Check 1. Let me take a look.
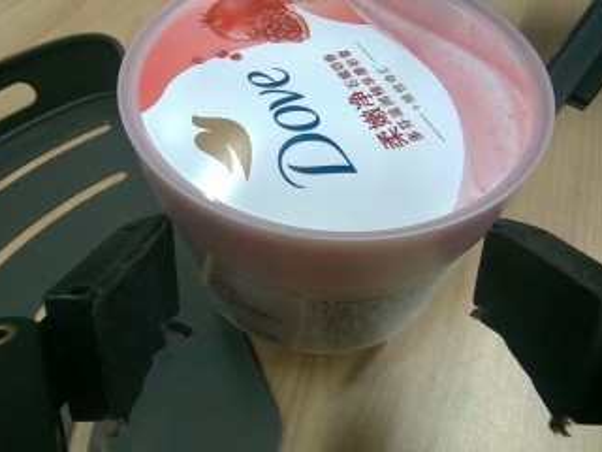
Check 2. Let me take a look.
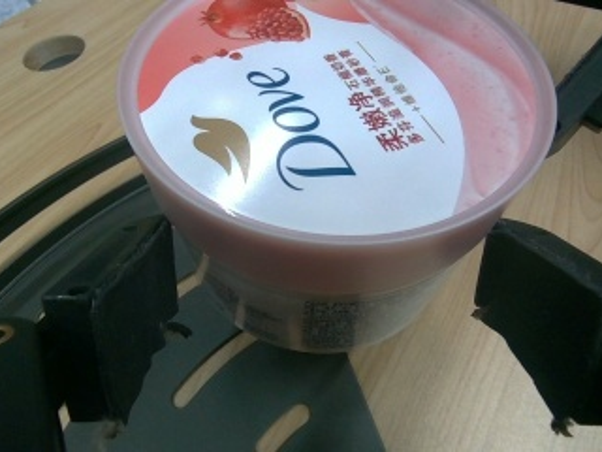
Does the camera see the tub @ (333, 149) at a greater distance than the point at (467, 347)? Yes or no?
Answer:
no
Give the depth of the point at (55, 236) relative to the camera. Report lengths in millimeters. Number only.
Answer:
209
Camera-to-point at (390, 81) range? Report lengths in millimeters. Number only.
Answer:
81
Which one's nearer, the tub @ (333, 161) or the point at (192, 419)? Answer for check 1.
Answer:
tub @ (333, 161)
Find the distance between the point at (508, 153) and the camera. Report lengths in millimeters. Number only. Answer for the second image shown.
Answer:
74
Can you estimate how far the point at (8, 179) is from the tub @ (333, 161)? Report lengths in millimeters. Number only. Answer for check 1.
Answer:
209
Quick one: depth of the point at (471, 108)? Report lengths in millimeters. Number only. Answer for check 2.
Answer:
79
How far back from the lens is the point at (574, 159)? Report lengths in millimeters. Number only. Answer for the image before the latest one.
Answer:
203
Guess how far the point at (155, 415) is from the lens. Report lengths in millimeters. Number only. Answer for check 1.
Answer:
142
